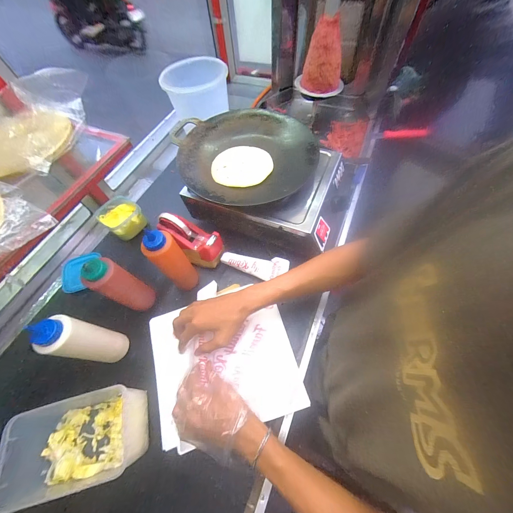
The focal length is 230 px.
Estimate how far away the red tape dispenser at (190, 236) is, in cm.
56.8
